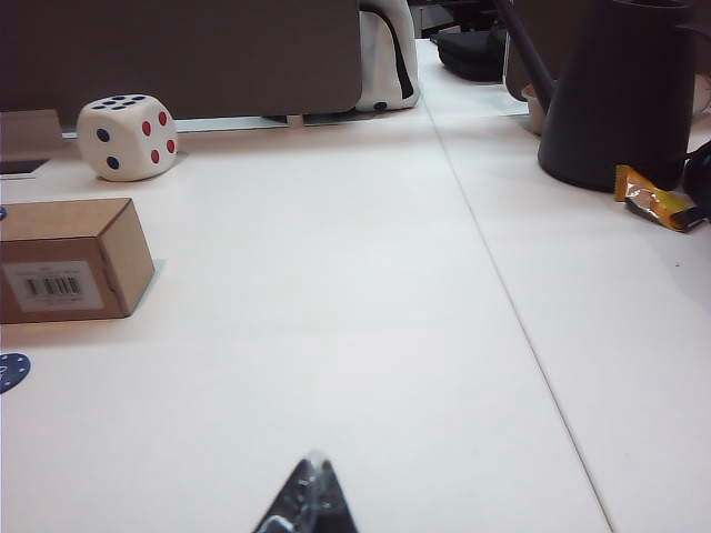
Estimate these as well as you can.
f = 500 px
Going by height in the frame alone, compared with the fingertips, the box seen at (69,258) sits higher.
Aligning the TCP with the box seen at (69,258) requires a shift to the left.
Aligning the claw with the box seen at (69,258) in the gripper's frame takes 19.4 cm left and 9.4 cm down.
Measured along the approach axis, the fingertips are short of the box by 22.9 cm.
